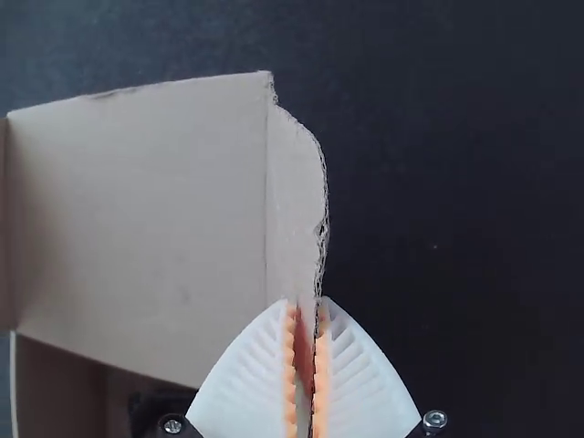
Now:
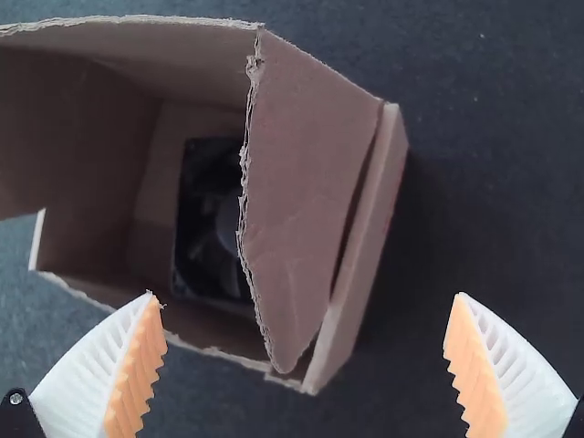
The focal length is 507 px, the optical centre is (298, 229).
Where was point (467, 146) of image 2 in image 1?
[418, 378]
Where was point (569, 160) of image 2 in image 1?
[535, 373]
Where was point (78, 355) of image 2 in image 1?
on the gripper
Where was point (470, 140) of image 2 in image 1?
[421, 370]
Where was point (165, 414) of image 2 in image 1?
out of view
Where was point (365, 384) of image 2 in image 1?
out of view
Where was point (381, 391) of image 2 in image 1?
out of view
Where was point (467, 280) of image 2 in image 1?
out of view
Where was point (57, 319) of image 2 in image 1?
out of view
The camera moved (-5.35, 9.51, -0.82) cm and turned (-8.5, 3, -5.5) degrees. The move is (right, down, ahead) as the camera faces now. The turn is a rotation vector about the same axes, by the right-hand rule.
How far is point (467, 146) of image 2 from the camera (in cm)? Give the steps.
Same point in image 1: (418, 378)
Lens distortion: too large to triangulate
Depth ≈ 27.5 cm
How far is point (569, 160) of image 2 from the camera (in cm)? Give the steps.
Same point in image 1: (535, 373)
Lens distortion: too large to triangulate
Depth ≈ 25.7 cm
